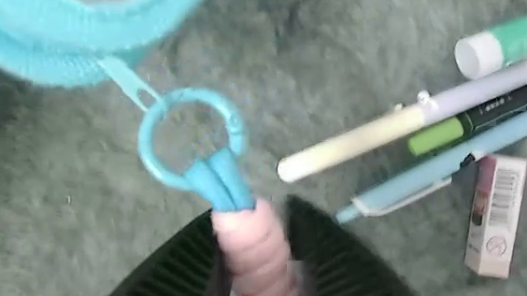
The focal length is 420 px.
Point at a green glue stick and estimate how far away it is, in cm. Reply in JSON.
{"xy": [525, 43], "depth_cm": 19.2}
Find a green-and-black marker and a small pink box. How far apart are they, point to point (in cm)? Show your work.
Green-and-black marker: at (483, 115), depth ≈ 20.2 cm
Small pink box: at (494, 214), depth ≈ 20.2 cm
Offset across the image ≈ 4.8 cm
Depth offset = 20.2 − 20.2 = 0.0 cm
Distance = √(offset across the image² + depth offset²) = √(4.8² + 0.0²) = 4.8 cm
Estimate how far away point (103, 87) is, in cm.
19.0
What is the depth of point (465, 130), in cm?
20.2
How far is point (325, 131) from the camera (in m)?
0.203
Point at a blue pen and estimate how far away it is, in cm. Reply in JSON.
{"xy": [455, 163], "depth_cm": 20.3}
